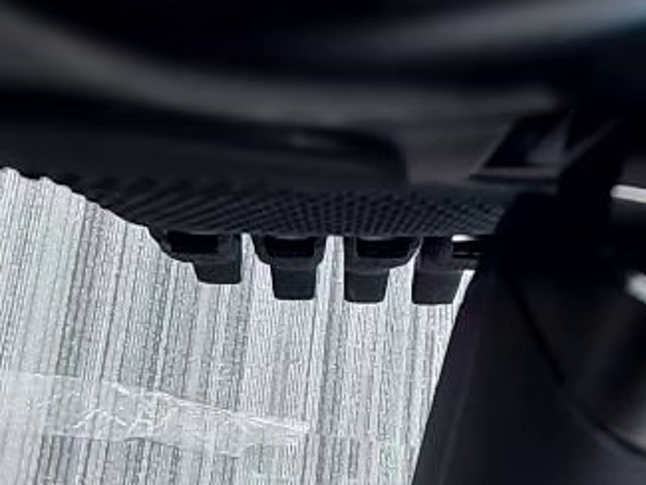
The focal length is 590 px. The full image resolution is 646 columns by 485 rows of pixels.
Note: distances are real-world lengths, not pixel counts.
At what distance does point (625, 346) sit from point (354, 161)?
0.029m

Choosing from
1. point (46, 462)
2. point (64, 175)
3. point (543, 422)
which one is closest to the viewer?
point (543, 422)

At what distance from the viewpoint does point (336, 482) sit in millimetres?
589

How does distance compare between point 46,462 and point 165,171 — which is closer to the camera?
point 165,171

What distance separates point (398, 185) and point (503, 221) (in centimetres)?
1.1

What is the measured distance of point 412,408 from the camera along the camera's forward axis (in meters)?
0.638

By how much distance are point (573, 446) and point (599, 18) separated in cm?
3.2

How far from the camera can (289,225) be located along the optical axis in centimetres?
7.9

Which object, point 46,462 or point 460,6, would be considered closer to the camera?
point 460,6

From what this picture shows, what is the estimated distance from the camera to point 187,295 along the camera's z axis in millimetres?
620

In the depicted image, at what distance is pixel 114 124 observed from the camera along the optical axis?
0.059 metres

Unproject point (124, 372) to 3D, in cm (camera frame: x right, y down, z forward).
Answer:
(-19.7, 12.8, 57.8)

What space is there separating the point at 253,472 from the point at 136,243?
264 mm

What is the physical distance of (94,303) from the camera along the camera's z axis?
59.7cm

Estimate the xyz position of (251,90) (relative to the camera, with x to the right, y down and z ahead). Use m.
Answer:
(-0.006, -0.012, 0.053)

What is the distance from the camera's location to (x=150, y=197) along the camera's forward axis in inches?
2.92

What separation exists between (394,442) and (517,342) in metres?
0.609

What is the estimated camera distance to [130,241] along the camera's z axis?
0.626 m

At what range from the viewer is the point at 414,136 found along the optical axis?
55 mm

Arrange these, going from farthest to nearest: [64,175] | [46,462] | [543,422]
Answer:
1. [46,462]
2. [64,175]
3. [543,422]

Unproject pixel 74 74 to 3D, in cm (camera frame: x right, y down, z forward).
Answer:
(-2.1, -1.4, 5.4)

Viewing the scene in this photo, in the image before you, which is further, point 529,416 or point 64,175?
point 64,175

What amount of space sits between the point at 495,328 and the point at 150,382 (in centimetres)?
57.5
